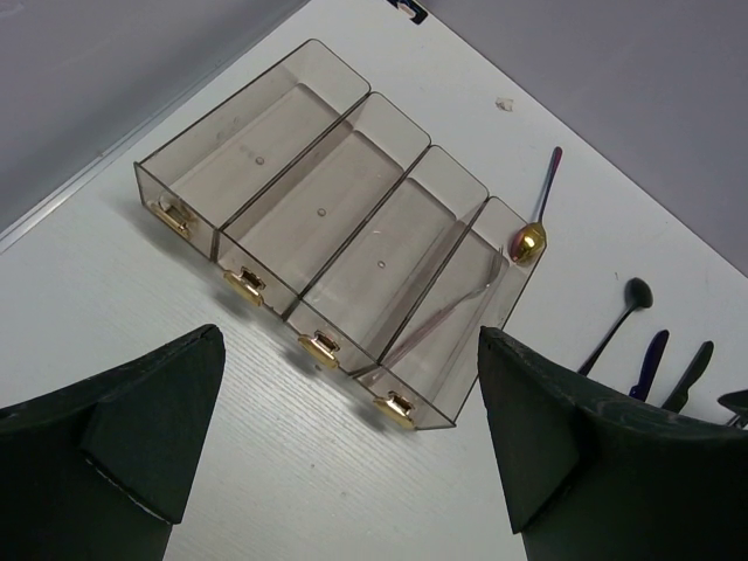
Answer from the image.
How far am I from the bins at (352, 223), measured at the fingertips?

About 32 cm.

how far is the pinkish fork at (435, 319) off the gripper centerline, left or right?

7 cm to the right.

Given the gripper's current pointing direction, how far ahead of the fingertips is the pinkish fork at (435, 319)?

About 18 cm.

